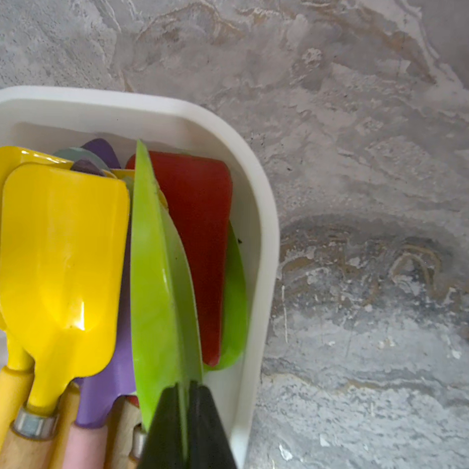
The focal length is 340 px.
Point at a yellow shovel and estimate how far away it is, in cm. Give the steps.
Pixel: (64, 210)
Edge pixels: (46, 467), (68, 171)
Size in the image = sqrt((68 - 46)^2 + (467 - 171)^2) = 297 px
Actual size: about 11.6 cm
Depth = focal length * actual size / size in the image = 340 * 11.6 / 297 = 13.3 cm
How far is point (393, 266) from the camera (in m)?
0.157
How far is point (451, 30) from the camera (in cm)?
15.5
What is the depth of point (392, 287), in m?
0.157
